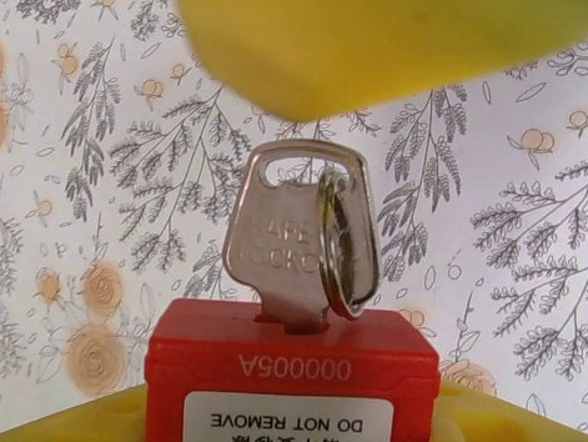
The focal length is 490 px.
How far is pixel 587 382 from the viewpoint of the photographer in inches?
8.43

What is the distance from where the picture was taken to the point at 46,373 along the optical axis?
0.284m

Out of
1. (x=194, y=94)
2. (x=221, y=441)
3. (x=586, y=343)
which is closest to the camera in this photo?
(x=221, y=441)

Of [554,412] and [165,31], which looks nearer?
[554,412]

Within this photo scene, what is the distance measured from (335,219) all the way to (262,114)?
0.202 metres

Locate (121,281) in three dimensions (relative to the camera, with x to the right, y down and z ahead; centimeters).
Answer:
(-9.9, 3.5, 27.5)

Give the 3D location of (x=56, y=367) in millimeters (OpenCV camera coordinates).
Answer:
(-142, 88, 283)

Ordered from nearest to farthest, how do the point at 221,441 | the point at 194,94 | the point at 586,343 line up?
1. the point at 221,441
2. the point at 586,343
3. the point at 194,94

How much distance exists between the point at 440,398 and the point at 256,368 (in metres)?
0.035

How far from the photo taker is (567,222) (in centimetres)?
21.9

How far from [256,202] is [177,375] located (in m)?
0.025

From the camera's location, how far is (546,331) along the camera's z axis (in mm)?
219

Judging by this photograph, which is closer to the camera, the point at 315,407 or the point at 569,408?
the point at 315,407

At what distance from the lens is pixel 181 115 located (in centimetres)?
27.1

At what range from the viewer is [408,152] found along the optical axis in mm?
238

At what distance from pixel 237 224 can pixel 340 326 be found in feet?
0.067

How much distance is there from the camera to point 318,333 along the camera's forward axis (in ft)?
0.215

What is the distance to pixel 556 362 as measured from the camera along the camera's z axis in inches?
8.56

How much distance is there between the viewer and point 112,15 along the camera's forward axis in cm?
28.6

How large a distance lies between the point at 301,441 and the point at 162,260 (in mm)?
220

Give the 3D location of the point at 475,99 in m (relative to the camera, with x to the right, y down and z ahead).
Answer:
(0.084, -0.057, 0.232)

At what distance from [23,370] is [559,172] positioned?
31.4 cm

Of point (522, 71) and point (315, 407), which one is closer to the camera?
point (315, 407)
